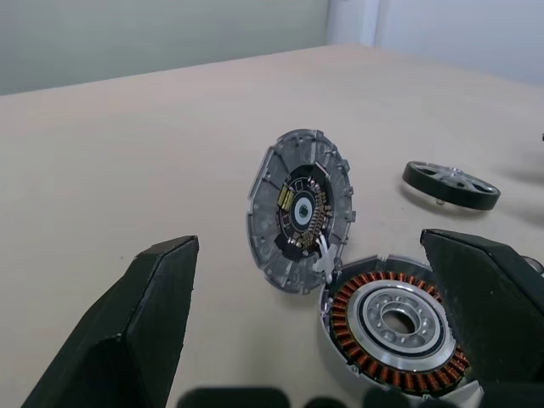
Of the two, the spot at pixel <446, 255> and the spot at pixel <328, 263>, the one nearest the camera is the spot at pixel <446, 255>.
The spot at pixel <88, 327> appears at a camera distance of 61 millimetres.
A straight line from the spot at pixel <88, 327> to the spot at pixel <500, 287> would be 81 millimetres long.
